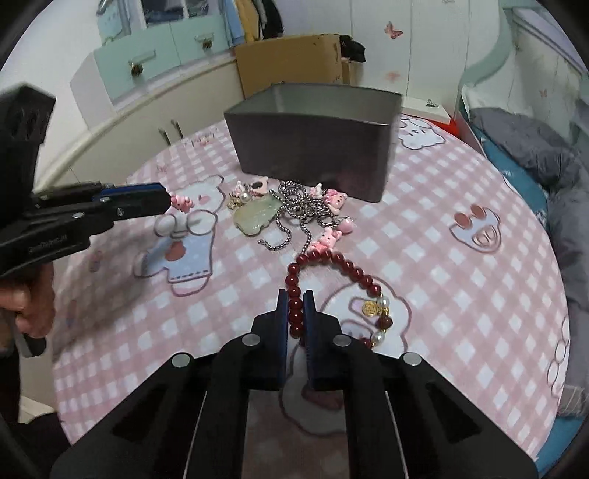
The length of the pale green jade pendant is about 0.038 m.
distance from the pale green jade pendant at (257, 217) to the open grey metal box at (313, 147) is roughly 0.068 m
